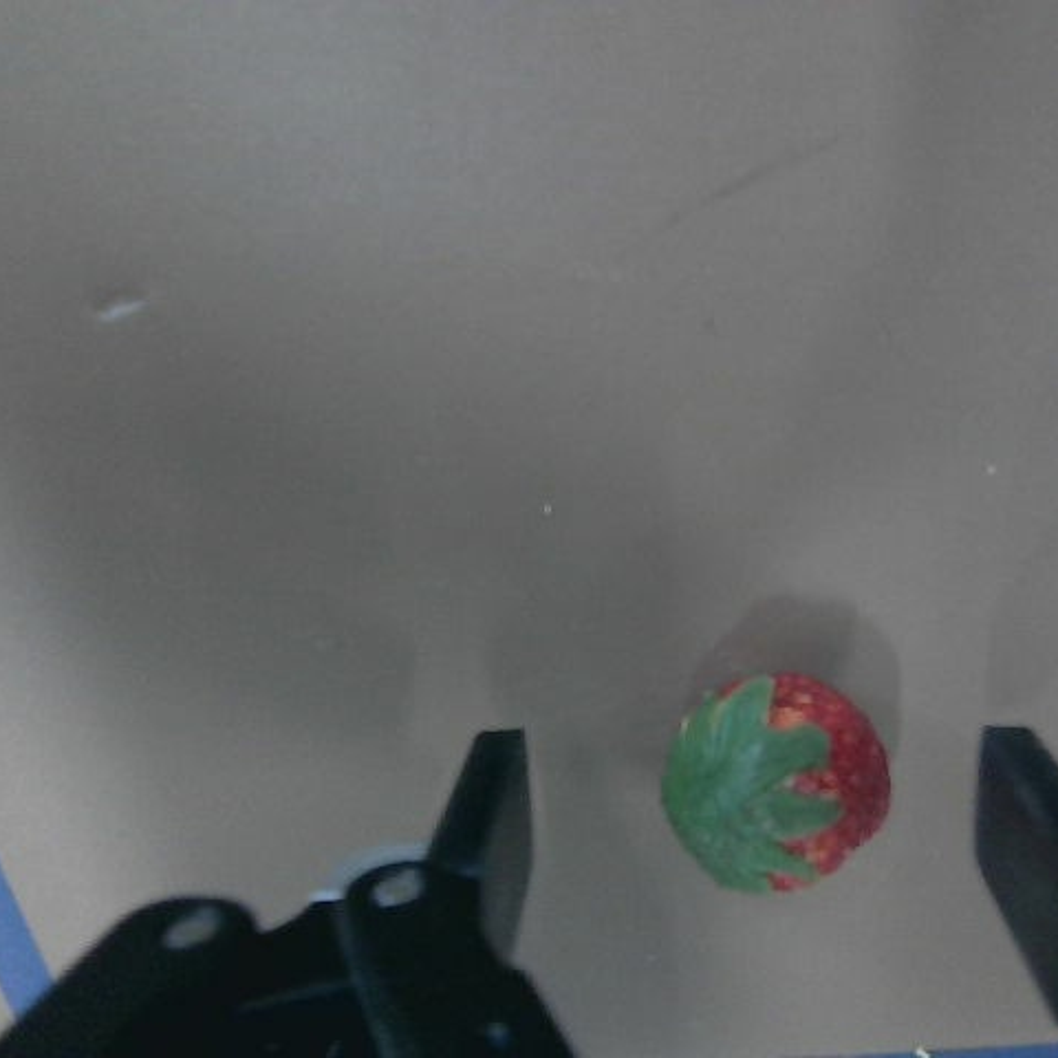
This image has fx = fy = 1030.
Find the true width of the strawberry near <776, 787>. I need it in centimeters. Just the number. 3.1
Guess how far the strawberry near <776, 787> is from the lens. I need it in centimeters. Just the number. 14.1
